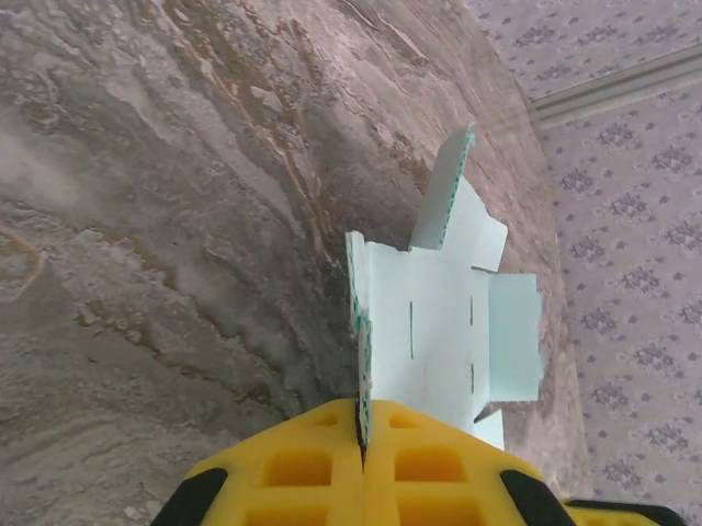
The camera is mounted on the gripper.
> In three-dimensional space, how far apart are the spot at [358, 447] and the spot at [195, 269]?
About 89 mm.
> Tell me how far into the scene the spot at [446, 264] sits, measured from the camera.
About 181 mm.
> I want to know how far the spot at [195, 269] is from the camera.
About 136 mm.
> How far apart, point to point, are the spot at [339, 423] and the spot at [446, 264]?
About 114 mm.
